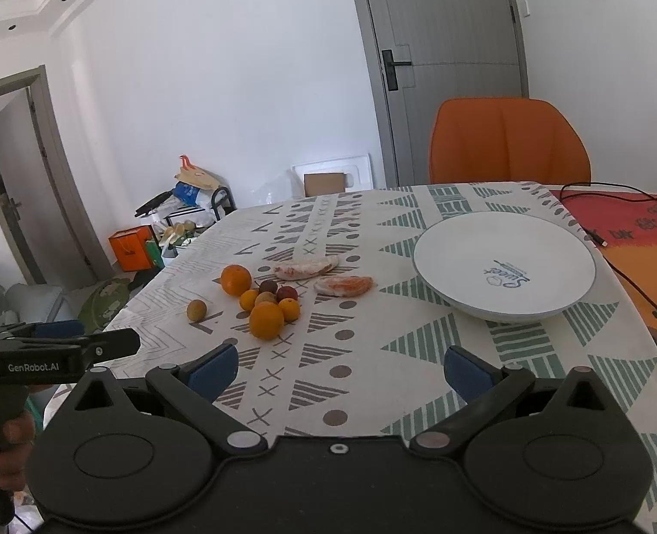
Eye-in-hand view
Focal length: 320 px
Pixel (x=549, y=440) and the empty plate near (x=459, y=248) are 34.3 centimetres apart.
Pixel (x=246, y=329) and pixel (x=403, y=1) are 174.8 centimetres apart.
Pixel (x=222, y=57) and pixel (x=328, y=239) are 173.0 centimetres apart.
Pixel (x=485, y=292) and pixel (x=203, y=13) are 211.3 centimetres apart.
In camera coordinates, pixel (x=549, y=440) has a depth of 4.6 centimetres.
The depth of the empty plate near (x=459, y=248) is 36.5 centimetres.
